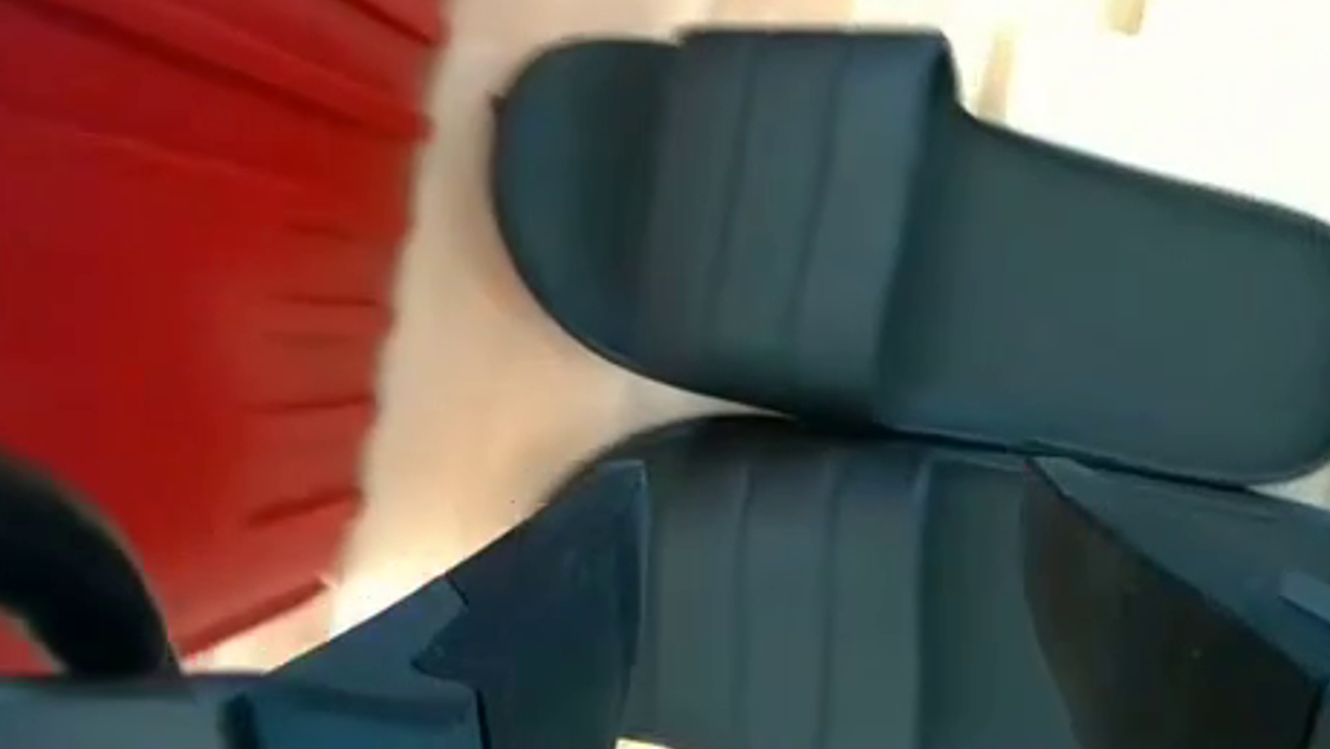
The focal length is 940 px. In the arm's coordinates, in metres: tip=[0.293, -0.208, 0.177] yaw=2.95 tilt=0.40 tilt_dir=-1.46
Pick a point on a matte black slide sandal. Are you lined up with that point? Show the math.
Matte black slide sandal: pixel (845, 258)
Spot straight below the gripper: (860, 429)
Gap right in the image ≈ -0.004 m
Gap up in the image ≈ 0.045 m
Image right, in the arm's axes = (cos(yaw), sin(yaw)) = (cos(2.95), sin(2.95)) = (-0.982, 0.190)
Image up, in the arm's axes = (-sin(yaw), cos(yaw)) = (-0.190, -0.982)
Move = gap right * image right + gap up * image up = -0.004 * (-0.982, 0.190) + 0.045 * (-0.190, -0.982) = (-0.005, -0.045) m
Target = tip + move = (0.293, -0.208) + (-0.005, -0.045) = (0.288, -0.253) m
Distance to move = sqrt((-0.005)^2 + (-0.045)^2) = 0.045 m
Lined up (within 0.02 m)? 0.045 >= 0.02, so no
